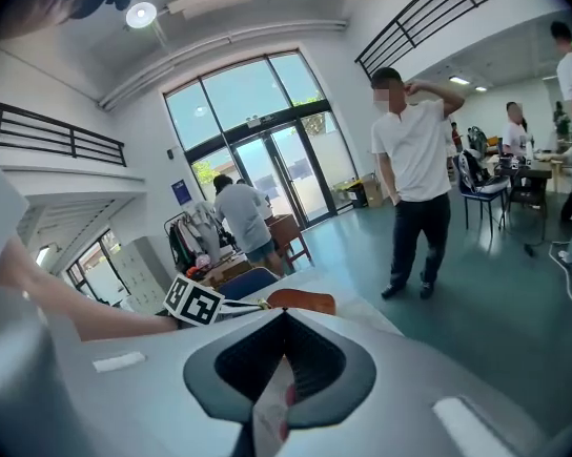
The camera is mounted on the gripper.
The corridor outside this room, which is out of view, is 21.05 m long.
1. I'd like the distance from the camera to point (146, 296). In meters, please.
About 2.58 m
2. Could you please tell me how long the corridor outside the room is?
The corridor outside the room is 21.05 m long.
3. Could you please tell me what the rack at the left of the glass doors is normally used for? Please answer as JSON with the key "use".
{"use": "hanging clothes"}
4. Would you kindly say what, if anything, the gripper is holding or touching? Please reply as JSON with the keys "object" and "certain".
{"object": "something pale with a reddish patch, seen between the dark jaws", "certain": false}
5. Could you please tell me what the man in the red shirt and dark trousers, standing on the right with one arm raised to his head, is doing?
The man standing with one arm raised to his head is actually wearing a white shirt, not a red one.
